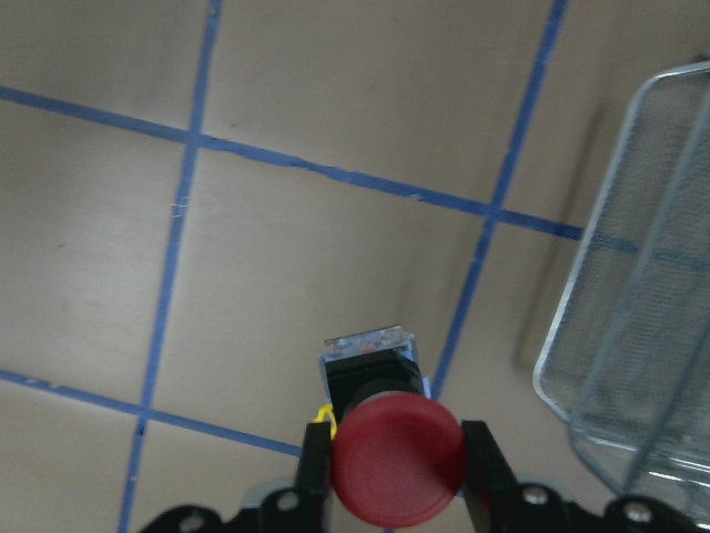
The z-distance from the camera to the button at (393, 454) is 13.5 centimeters.
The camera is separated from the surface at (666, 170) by 37.0 centimeters.
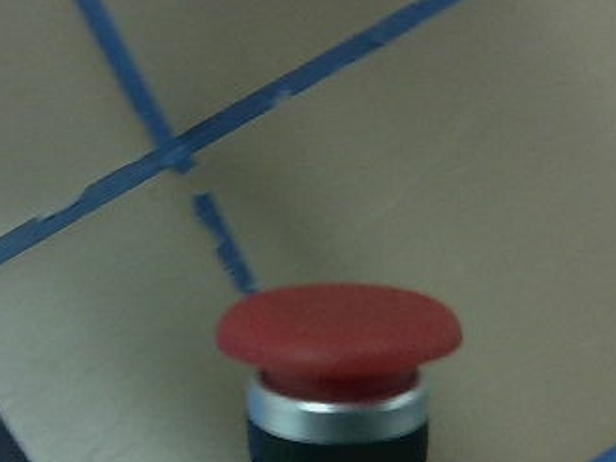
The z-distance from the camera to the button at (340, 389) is 12.5 centimeters.
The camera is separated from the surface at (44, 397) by 37.5 centimeters.
